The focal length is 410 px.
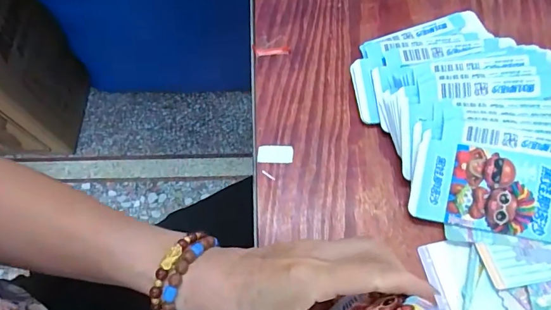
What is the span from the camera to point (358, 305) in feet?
0.90

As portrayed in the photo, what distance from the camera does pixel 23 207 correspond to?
0.955 feet

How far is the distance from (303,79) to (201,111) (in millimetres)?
787

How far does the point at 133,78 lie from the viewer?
1.24 metres

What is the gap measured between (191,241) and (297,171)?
0.13 metres

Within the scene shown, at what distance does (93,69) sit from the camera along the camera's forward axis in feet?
3.94

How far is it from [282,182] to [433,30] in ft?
0.74

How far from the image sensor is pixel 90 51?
1143 millimetres

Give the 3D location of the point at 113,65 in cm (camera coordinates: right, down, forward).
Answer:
(-47.0, -25.9, 119.3)

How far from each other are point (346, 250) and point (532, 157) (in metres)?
0.18

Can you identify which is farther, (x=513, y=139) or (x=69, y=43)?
(x=69, y=43)

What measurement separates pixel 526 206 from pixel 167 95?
40.67 inches

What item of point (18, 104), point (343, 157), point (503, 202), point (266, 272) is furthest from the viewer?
point (18, 104)

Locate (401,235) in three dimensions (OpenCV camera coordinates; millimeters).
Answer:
(106, 67, 344)

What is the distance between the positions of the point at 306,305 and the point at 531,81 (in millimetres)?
270

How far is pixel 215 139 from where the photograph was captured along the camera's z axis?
1.12 metres

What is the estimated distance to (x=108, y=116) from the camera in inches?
46.30

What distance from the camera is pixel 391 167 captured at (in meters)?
0.37

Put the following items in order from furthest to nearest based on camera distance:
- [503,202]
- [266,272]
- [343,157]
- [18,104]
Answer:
[18,104] → [343,157] → [503,202] → [266,272]

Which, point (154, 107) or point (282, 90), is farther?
point (154, 107)

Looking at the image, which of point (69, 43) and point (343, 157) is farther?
point (69, 43)

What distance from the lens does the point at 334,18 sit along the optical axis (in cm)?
44.9

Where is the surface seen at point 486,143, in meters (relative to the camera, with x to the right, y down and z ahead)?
(0.170, -0.009, 0.332)
